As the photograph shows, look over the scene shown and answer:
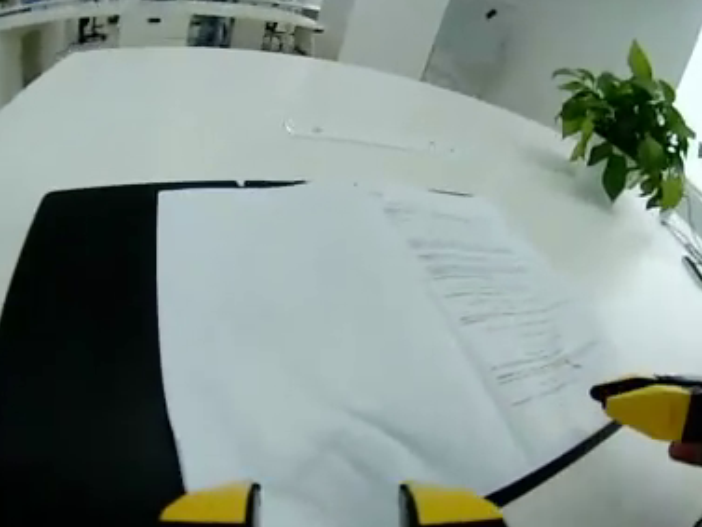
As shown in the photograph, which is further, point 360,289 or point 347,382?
point 360,289

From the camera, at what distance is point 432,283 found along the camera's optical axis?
0.982ft

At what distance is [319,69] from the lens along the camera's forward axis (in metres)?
0.86

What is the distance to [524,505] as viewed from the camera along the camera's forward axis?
180mm

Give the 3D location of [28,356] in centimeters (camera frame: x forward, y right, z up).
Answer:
(16.1, -18.1, -4.7)

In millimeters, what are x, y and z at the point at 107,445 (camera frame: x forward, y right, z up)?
(145, -116, -84)

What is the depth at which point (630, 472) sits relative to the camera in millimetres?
214

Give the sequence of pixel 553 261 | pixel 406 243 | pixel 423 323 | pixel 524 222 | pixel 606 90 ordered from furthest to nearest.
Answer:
pixel 606 90 > pixel 524 222 > pixel 553 261 > pixel 406 243 > pixel 423 323

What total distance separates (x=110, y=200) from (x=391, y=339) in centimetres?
25.4

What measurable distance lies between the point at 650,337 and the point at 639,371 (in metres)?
0.10

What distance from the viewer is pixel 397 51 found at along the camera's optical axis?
8.861ft

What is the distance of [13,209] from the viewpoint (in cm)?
24.5

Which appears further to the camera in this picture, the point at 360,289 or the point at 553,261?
the point at 553,261

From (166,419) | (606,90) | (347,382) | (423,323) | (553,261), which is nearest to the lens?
(166,419)

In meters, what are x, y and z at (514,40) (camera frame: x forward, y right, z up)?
(2.580, 1.316, 1.813)

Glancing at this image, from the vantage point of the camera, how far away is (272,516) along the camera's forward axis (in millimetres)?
143

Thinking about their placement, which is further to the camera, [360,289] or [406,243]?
[406,243]

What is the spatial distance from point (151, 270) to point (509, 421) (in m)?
0.25

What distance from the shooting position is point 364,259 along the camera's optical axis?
300 millimetres

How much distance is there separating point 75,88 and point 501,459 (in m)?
0.74

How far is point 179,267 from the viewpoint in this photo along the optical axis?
24.8 cm

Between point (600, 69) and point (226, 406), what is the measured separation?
9.608 ft

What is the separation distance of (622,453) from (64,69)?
102.9 cm
